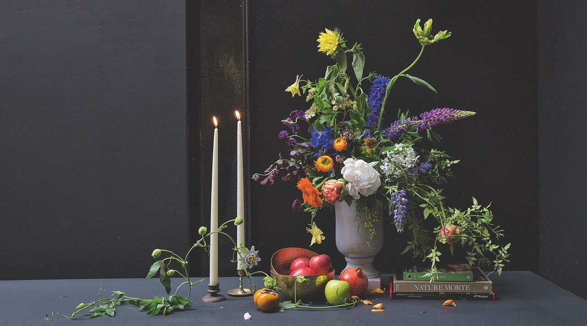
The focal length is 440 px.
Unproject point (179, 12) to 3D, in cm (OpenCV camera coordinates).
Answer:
(-33, -44, 128)

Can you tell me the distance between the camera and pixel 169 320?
0.90m

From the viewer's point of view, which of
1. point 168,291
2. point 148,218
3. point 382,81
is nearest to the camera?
point 168,291

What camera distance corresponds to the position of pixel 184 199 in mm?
1276

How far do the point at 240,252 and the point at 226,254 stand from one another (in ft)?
1.07

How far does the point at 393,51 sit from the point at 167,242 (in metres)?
0.86

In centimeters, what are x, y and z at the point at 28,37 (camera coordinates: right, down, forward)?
(-77, -37, 128)

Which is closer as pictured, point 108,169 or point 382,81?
point 382,81

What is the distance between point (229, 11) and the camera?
130 cm

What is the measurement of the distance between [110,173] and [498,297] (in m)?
1.08

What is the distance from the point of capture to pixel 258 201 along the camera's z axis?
1.29 metres

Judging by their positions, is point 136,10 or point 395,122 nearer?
point 395,122

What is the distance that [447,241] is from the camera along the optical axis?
99cm

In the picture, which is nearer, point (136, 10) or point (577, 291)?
point (577, 291)

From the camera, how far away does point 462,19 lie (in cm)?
126

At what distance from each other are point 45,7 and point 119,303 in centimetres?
89

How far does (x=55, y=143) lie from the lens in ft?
4.19

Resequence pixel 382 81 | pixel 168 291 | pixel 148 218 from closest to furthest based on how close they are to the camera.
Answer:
pixel 168 291
pixel 382 81
pixel 148 218

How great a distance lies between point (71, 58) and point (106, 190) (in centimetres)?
40

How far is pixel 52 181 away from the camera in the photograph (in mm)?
1276

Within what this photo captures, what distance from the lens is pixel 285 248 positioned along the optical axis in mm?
1093

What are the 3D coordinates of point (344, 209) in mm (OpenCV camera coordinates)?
(126, 114, 1082)

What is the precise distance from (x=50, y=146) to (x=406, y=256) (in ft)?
3.54
